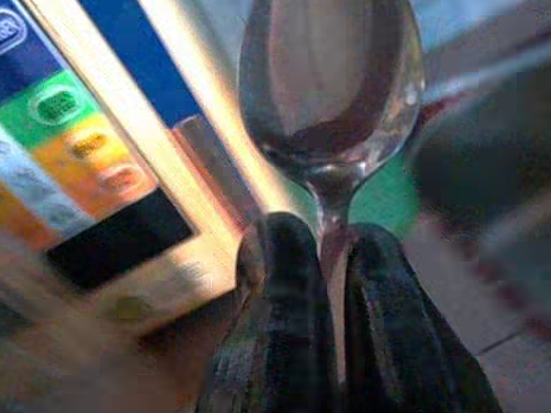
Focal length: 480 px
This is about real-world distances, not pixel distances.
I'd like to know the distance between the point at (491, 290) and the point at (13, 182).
approx. 22.2 centimetres
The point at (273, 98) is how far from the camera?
approx. 10.8 centimetres
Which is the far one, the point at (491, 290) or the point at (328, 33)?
the point at (491, 290)
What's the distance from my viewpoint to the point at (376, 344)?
approx. 6.4 centimetres
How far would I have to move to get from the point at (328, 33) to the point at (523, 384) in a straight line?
approx. 16.5 centimetres
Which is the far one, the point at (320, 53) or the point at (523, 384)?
the point at (523, 384)
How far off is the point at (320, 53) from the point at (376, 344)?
approx. 6.6 centimetres
